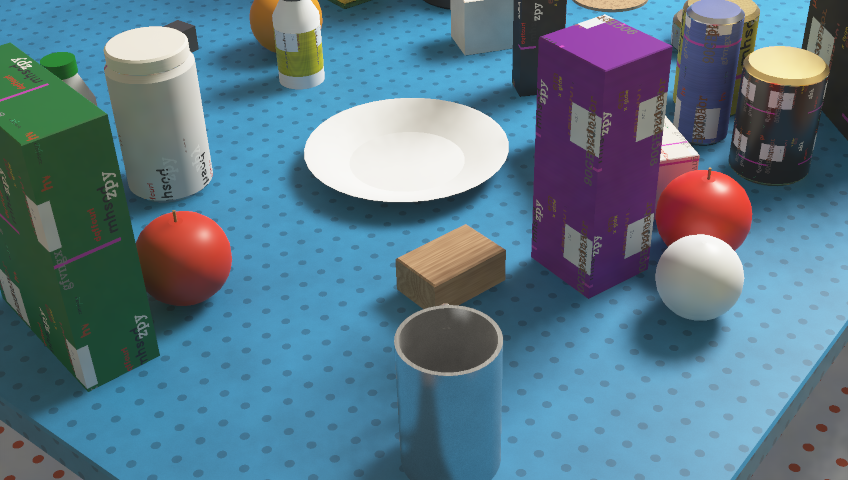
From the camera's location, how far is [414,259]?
0.888 m

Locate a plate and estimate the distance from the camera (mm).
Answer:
(406, 150), 1087 mm

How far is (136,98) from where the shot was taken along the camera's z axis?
96.0cm

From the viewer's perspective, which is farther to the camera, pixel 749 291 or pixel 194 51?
pixel 194 51

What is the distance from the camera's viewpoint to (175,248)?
856 mm

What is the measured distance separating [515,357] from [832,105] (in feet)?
1.607

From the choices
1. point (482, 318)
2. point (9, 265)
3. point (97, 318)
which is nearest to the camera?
point (482, 318)

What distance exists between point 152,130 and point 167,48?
73 millimetres

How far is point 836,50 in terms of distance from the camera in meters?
1.092

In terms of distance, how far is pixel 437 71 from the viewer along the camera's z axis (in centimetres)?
123.4

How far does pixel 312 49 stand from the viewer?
1187 mm

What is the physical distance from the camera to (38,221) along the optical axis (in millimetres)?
736

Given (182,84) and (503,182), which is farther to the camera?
(503,182)

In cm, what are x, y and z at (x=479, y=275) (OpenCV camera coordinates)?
(4.5, 2.9, 89.0)

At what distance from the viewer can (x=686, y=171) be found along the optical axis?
3.154 ft

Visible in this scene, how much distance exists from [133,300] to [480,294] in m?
0.275

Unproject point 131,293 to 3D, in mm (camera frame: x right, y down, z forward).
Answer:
(-213, 39, 806)

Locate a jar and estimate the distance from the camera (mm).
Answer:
[158, 113], 970 mm

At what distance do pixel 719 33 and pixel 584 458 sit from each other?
0.455 meters
